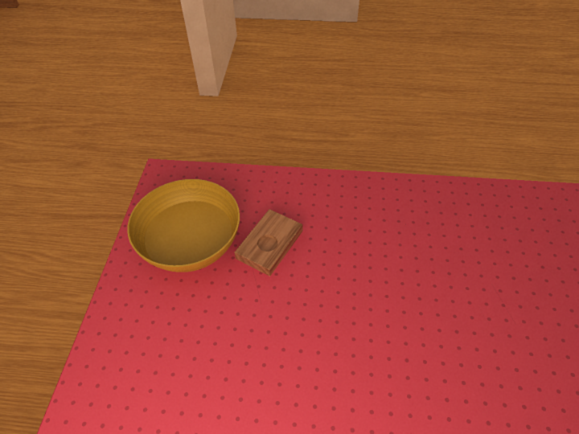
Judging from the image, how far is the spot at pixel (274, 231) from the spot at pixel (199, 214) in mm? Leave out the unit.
119
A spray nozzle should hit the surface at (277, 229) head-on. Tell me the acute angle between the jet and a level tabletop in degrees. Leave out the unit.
90
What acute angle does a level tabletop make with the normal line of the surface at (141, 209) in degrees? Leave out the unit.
16
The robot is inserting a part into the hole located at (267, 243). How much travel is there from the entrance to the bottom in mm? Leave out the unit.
6
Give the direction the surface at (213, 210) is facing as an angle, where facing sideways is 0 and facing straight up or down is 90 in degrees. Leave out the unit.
89
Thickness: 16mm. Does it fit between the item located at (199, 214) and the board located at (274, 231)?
no
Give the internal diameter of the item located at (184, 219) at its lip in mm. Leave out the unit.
144
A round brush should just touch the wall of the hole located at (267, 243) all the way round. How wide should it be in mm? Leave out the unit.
27
